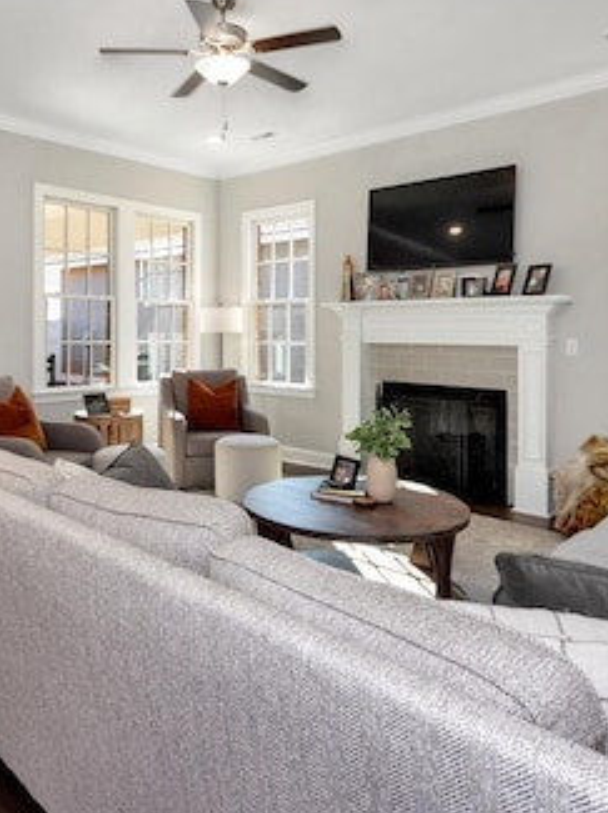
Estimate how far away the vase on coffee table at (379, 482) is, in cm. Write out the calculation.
Opposite edges: (381, 457), (381, 504)
Real size ≈ 20.5 cm
Apparent size = 504 - 457 = 47 px
Focal length ≈ 670 px
Distance from the camera = focal length · real size / apparent size = 670 · 20.5 / 47 = 292.2 cm
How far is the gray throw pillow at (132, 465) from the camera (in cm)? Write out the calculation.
Opposite edges: (105, 463), (175, 486)
Real size ≈ 22.7 cm
Apparent size = √((175 - 105)² + (486 - 463)²) = 74 px
Distance from the camera = focal length · real size / apparent size = 670 · 22.7 / 74 = 205.5 cm
